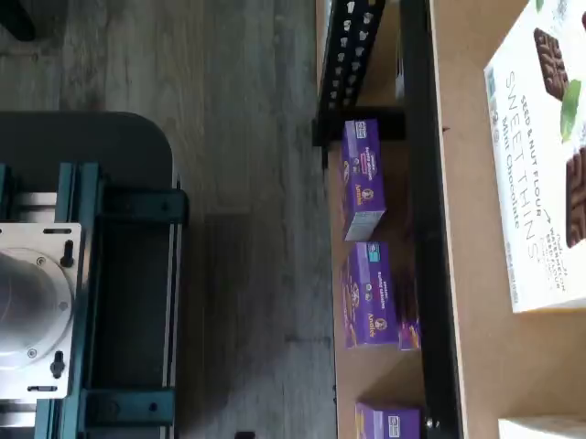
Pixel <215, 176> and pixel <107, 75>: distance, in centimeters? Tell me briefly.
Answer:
I get 30.3 centimetres.
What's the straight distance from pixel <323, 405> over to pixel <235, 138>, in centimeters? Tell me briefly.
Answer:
Approximately 51.8 centimetres.
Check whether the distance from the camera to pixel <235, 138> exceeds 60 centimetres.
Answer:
Yes.
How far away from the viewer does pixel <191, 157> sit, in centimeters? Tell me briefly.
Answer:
Roughly 105.4 centimetres.
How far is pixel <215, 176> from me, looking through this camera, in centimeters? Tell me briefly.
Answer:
104.6 centimetres, roughly.
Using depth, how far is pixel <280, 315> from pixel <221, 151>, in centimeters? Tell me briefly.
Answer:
Roughly 33.2 centimetres.
